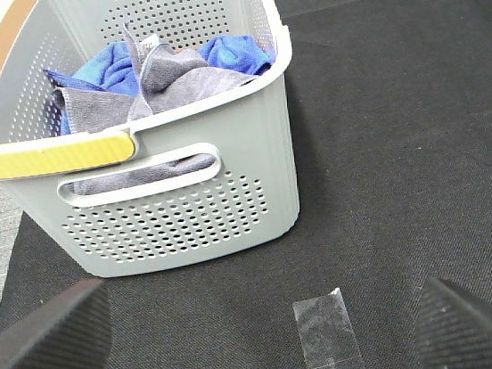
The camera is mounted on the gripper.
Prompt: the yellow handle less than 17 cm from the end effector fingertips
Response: Nope

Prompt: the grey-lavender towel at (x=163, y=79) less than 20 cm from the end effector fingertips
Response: Nope

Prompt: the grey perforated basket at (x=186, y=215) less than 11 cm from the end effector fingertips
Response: Nope

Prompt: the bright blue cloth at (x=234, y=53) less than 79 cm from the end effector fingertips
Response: Yep

